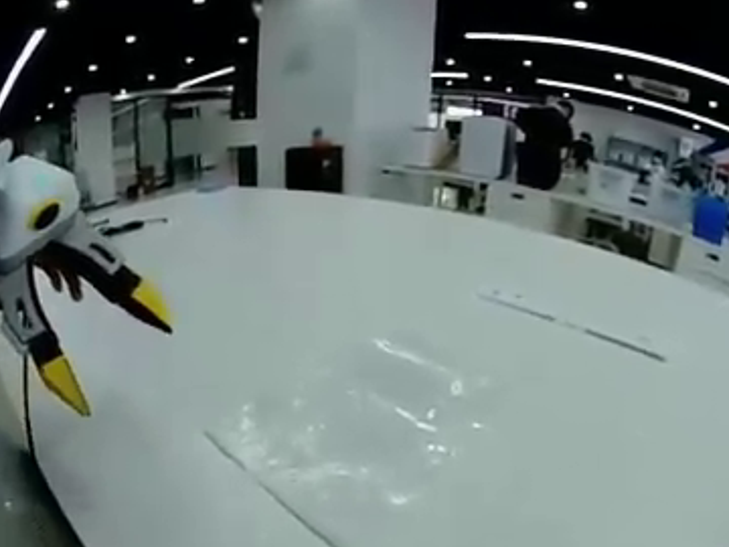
Based on this photo, what's the distance between the bag at pixel column 345, row 434 and the white column at pixel column 341, row 69? [meters] Leave out the unit.
2.906
Could you tell me how far apart point column 329, row 523 and point column 102, row 104 really are? [meters] Leave out the unit.
7.119
How far away from the viewer does the bag at pixel column 345, row 434 sit? [meters] Leave out the unit.
0.326
What distance is point column 391, row 246 from the camera at? [meters] Leave out the unit.
0.889
Which has more distance from the camera: point column 266, row 428 or the white column at pixel column 341, row 69?
white column at pixel column 341, row 69
So how much further back is point column 124, row 146 than point column 329, row 523, then? [meters] Leave out the unit.
5.340
What is the depth value of point column 511, row 505? [meters] Leave out the unit.
0.252
